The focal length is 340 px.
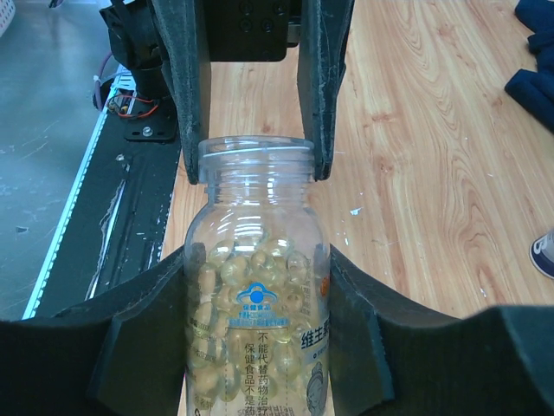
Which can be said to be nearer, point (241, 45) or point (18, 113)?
point (241, 45)

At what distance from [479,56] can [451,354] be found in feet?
2.191

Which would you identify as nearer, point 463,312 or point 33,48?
point 463,312

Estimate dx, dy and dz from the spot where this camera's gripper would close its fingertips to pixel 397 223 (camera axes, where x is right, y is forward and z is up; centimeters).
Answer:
(15.3, 25.1, -0.1)

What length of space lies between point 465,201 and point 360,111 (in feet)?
0.626

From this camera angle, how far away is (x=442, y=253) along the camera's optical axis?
1.246ft

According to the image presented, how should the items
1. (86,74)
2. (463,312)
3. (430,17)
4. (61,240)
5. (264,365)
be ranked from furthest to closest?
(430,17), (86,74), (61,240), (463,312), (264,365)

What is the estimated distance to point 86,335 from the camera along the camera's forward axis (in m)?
0.057

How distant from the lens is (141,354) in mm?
81

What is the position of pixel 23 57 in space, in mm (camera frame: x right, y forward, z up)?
(-416, 552, 246)

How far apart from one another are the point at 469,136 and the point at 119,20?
1.551 feet

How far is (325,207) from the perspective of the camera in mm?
411

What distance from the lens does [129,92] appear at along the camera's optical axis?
20.28 inches

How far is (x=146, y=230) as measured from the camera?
395mm

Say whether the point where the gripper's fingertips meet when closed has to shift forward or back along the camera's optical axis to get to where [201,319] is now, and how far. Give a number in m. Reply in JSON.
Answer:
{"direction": "back", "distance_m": 0.051}

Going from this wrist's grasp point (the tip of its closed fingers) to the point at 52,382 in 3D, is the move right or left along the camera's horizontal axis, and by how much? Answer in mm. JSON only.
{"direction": "left", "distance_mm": 29}

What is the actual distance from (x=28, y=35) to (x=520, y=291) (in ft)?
2.722

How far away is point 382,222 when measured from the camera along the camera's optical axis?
40.0 cm

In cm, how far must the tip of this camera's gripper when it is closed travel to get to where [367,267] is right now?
25.3

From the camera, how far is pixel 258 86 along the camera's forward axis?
0.525 m

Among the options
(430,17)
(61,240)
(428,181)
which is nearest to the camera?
(61,240)

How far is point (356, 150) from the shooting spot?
45.8 centimetres

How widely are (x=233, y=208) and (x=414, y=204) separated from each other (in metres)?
0.363

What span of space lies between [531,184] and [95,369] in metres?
0.520

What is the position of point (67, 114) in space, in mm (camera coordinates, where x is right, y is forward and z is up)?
(-303, 487, 133)

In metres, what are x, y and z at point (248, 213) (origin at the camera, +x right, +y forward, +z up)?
(-0.008, 0.098, -0.002)
